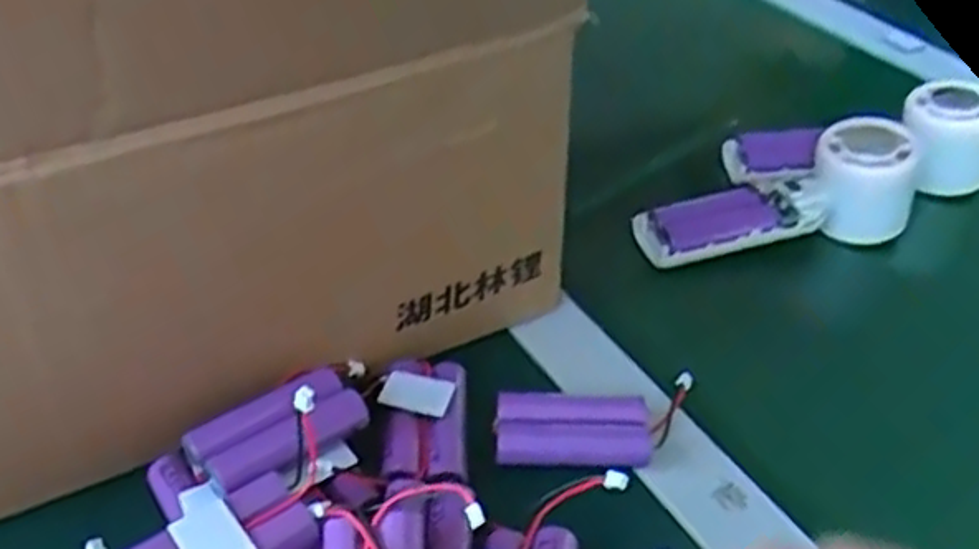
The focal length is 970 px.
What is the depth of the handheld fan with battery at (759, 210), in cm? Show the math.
Edges: (631, 218), (915, 184)
True size ≈ 16.3 cm
Size in the image = √((915 − 631)² + (218 − 184)²) = 286 px
Distance = focal length × true size / size in the image = 970 × 16.3 / 286 = 55.3 cm
